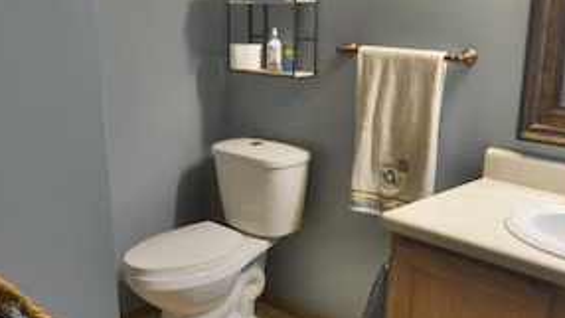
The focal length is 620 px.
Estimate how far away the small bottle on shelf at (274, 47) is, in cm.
240.3
